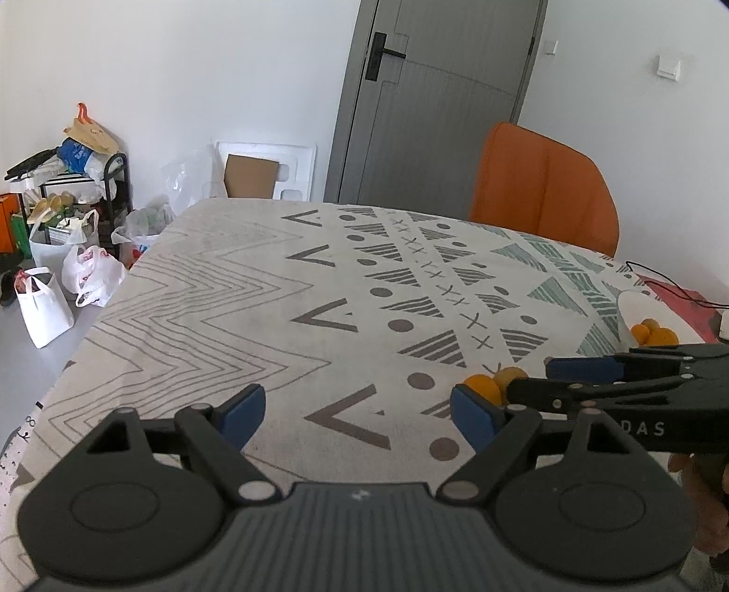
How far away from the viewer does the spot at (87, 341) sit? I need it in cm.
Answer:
17.4
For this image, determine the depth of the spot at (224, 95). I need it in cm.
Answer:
123.9
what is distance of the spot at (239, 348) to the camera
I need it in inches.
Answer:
8.0
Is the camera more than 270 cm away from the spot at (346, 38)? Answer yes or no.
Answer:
no
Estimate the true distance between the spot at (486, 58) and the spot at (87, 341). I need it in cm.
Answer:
177.7
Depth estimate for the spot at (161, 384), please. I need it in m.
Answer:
0.165
